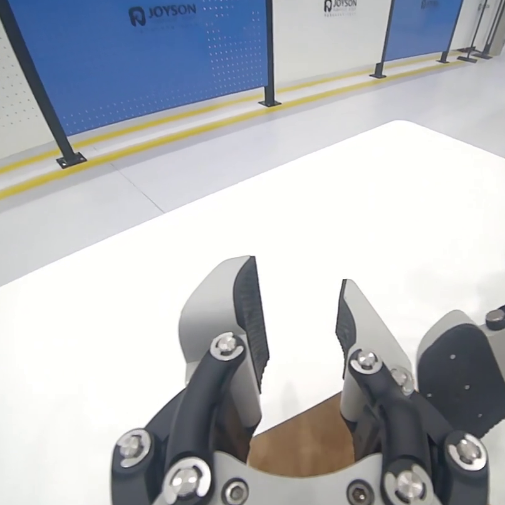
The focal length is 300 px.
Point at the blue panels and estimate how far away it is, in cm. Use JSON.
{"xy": [138, 47], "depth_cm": 162.1}
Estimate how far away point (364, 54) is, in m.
2.743
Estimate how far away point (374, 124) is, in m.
2.240
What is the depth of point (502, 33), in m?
4.012
